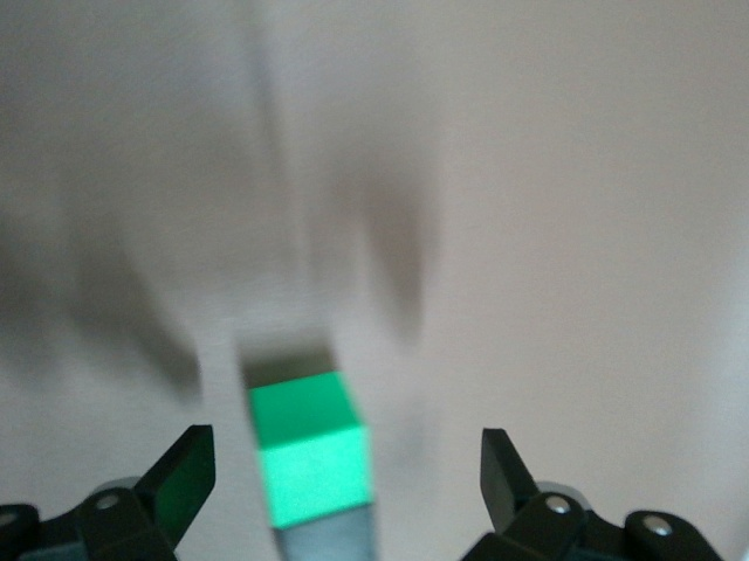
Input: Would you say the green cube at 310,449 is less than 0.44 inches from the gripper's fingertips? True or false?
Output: False
